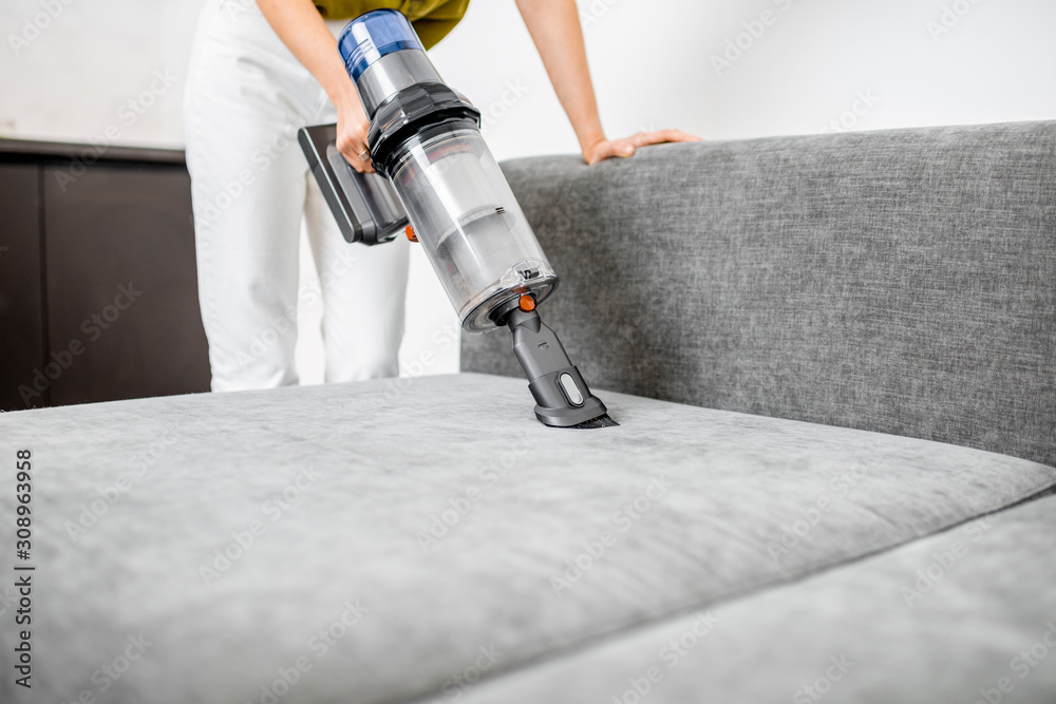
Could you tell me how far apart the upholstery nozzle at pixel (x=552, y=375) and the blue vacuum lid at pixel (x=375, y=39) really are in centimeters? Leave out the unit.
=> 38.6
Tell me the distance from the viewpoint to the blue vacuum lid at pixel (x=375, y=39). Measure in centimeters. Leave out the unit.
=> 121.4
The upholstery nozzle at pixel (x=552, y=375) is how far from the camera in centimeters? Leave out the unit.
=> 118.7
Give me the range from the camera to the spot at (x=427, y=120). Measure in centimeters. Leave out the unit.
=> 119.5
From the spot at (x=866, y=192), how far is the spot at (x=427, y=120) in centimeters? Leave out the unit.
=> 45.3
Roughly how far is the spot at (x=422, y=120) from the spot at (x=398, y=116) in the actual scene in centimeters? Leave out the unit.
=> 2.6
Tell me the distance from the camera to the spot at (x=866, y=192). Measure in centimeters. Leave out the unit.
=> 122.4
